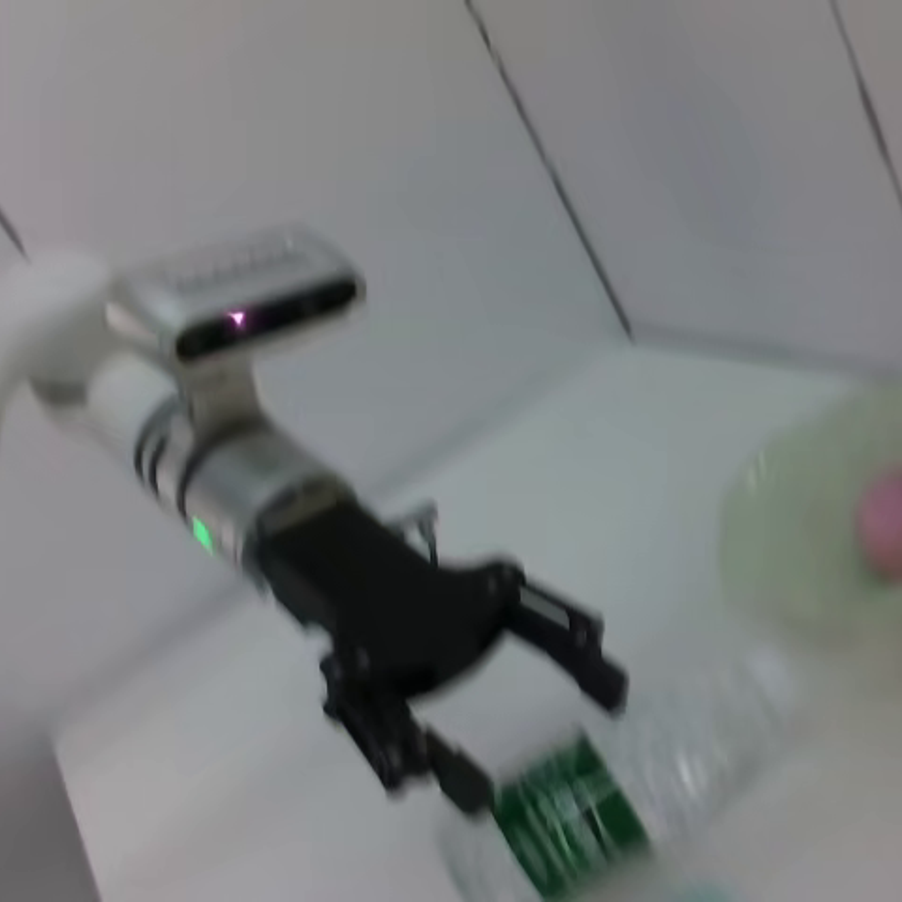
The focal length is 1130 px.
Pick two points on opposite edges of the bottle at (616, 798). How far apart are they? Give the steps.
Physical size ~ 5.9 cm
Opposite edges: (573, 734), (651, 848)
Size in pixels = sqrt((651 - 573)**2 + (848 - 734)**2) = 138 px
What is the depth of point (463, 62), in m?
0.98
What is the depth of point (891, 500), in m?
0.58
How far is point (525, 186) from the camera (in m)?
1.03
